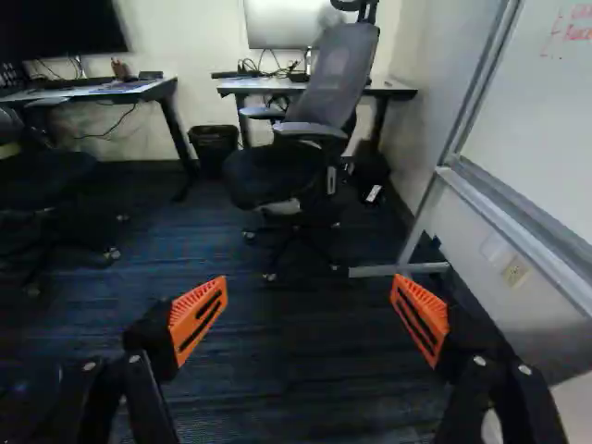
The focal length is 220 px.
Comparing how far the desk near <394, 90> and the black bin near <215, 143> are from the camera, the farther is the black bin.
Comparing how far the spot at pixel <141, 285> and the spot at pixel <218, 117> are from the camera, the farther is the spot at pixel <218, 117>.
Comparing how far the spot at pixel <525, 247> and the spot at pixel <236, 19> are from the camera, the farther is the spot at pixel <236, 19>.
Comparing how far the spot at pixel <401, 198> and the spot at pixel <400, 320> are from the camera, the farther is the spot at pixel <401, 198>.
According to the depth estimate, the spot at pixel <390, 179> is 6 feet from the camera.
